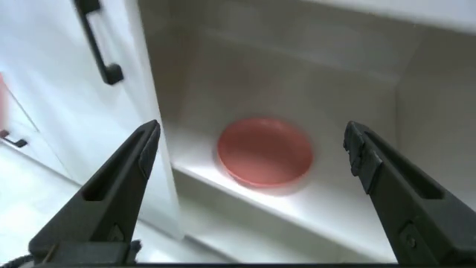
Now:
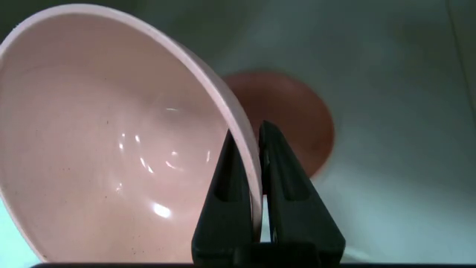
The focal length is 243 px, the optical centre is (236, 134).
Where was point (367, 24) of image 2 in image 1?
[343, 103]
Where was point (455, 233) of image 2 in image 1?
[374, 223]
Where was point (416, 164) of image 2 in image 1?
[359, 186]
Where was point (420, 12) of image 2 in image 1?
[377, 101]
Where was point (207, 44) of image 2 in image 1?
[240, 98]
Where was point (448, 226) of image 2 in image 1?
[370, 220]
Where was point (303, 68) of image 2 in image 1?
[300, 123]
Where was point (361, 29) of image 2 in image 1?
[339, 105]
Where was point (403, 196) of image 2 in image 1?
[349, 202]
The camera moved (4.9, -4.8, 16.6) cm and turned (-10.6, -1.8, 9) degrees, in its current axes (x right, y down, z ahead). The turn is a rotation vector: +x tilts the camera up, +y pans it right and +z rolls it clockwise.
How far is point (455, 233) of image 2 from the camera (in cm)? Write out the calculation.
Match in image 1: (374, 223)
Lens distortion: small
With the camera's turn undone = (374, 223) rotated by (10.6, 1.8, -9) degrees = (387, 154)
Shift in y = 154 − 233 = -79 px
Pixels from centre = 154 − 134 = 20 px
Depth = (focal length × move down − pixels from centre × move ahead) ÷ shift = (243 × (-4.8) − 20 × 16.6) ÷ (-79) = (-1166.4 − 332) ÷ (-79) = -1498.4 ÷ (-79) = 19.0 cm
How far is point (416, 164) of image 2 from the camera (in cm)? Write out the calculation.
Match in image 1: (359, 186)
Lens distortion: small
With the camera's turn undone = (359, 186) rotated by (10.6, 1.8, -9) degrees = (370, 121)
Shift in x = 370 − 416 = -46 px
Pixels from centre = 370 − 236 = 134 px
Depth = (focal length × move right − pixels from centre × move ahead) ÷ shift = (243 × 4.9 − 134 × 16.6) ÷ (-46) = (1190.7 − 2224.4) ÷ (-46) = -1033.7 ÷ (-46) = 22.5 cm
